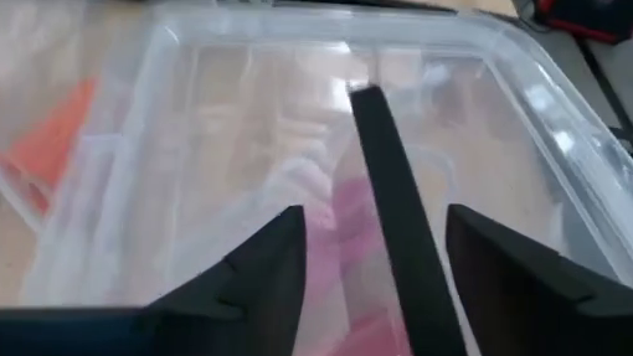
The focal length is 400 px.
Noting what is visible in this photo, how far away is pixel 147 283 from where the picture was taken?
25.9 centimetres

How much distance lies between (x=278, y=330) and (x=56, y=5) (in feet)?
1.554

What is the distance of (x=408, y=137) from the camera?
0.362 m

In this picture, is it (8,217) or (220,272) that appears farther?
(8,217)

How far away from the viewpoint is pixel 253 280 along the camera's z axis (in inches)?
2.62

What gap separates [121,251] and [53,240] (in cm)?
4.2

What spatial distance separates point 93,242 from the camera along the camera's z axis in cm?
27.1

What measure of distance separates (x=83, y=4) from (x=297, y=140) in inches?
11.14

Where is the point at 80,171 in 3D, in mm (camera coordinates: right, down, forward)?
(-170, -5, 301)

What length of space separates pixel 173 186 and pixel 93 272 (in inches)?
2.99

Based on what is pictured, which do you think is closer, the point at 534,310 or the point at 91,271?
the point at 534,310

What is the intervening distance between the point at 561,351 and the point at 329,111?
0.321 meters

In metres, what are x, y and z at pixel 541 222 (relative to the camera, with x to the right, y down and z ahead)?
(0.185, 0.037, 0.322)

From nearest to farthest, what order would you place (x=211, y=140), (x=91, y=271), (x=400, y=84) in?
(x=91, y=271) → (x=211, y=140) → (x=400, y=84)

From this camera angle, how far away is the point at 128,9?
1.407 feet

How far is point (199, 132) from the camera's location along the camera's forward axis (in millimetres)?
338

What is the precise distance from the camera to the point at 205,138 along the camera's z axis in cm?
33.5

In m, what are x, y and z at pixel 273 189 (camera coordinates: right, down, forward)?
(-0.032, 0.008, 0.311)

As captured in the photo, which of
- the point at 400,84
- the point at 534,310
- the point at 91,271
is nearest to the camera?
the point at 534,310

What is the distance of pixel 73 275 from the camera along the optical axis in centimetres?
25.6

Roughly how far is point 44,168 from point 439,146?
0.314m

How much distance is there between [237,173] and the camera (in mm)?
317

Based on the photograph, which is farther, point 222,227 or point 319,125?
point 319,125
